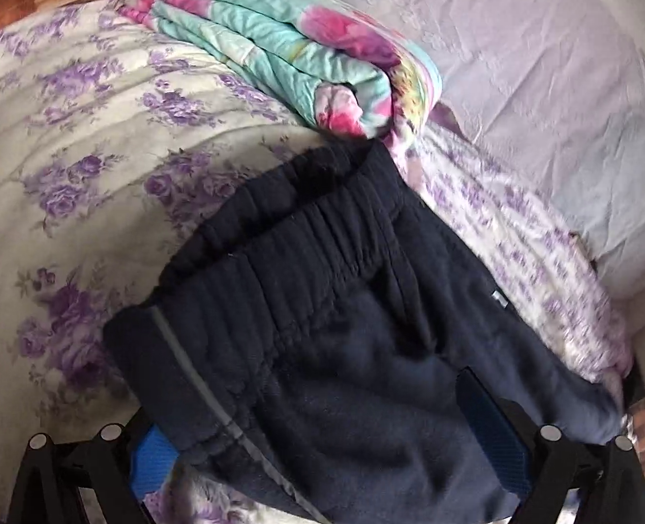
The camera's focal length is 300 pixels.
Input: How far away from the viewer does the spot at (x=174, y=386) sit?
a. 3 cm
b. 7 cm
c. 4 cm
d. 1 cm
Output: b. 7 cm
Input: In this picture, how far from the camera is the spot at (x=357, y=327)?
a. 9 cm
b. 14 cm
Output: b. 14 cm
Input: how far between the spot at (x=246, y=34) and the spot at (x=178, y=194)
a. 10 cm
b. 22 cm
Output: b. 22 cm
